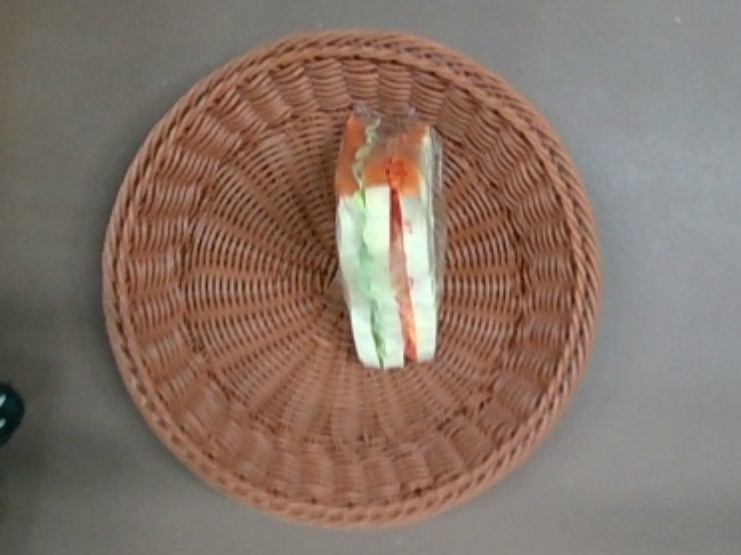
How far is the basket weave from me, looking through this camera? I'd estimate 49.9cm.
Would you mind estimating how wide the basket weave is? Approximately 28.9cm.
